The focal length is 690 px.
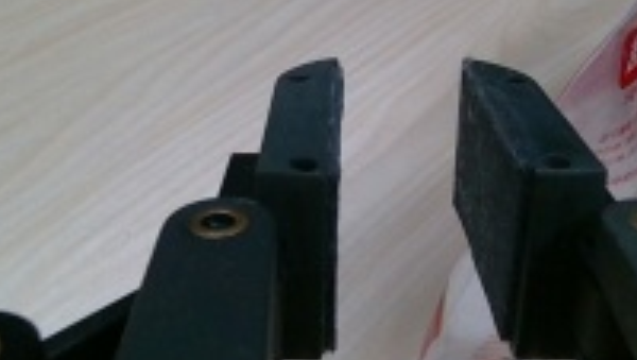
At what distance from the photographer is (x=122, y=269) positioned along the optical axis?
0.943 ft

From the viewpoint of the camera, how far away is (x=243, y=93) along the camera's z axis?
35.4 cm

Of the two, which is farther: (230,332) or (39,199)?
(39,199)

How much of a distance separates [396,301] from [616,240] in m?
0.23

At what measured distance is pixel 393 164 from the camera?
1.102ft

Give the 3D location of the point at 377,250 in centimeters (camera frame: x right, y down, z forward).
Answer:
(2.6, 3.0, 30.6)

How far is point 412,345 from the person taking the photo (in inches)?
11.01

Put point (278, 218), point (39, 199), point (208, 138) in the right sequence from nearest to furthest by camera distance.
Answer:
point (278, 218) < point (39, 199) < point (208, 138)

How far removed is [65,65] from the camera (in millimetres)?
353

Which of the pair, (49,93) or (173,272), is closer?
(173,272)

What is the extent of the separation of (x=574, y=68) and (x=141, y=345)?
0.38 meters

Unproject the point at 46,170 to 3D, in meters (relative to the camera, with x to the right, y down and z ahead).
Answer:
(-0.120, -0.005, 0.312)

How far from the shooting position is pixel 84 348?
0.07 m

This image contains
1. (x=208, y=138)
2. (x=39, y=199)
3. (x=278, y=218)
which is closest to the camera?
(x=278, y=218)

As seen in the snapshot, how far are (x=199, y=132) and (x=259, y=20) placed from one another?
0.09 meters

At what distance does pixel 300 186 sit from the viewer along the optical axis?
0.08 meters

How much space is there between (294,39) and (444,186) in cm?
12.2

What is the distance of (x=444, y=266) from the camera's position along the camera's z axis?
11.96 inches

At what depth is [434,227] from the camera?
31.6cm

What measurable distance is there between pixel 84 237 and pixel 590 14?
0.33 meters

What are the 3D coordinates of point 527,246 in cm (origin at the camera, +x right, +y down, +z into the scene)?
(2.4, 0.8, 7.9)

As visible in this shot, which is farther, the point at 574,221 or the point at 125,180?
the point at 125,180

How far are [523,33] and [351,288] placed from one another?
21.0 centimetres
